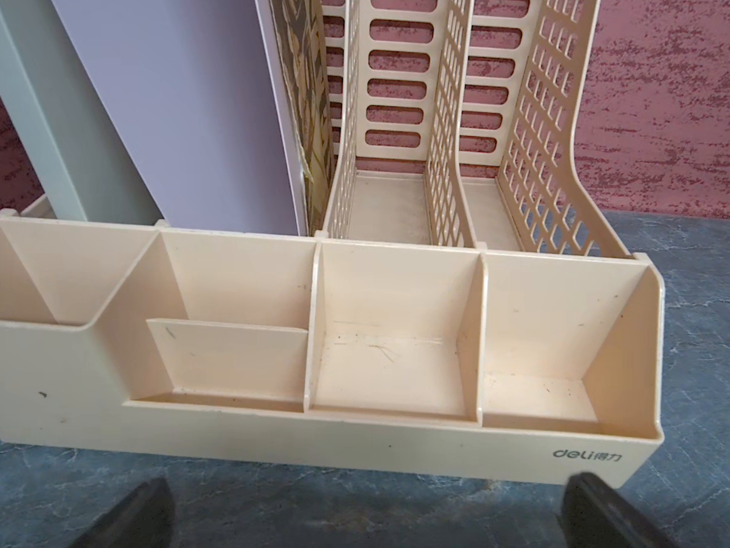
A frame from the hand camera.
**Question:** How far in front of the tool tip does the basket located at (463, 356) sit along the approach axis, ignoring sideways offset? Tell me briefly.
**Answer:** Roughly 11.1 cm ahead of the tips.

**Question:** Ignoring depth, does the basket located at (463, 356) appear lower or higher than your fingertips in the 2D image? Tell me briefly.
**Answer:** The basket located at (463, 356) is higher in the 2D image.

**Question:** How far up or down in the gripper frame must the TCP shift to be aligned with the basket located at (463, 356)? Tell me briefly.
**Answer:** The gripper should go 5.1 cm down.

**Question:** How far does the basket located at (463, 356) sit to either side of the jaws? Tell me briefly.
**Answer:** About 5.1 cm to the right, I think.

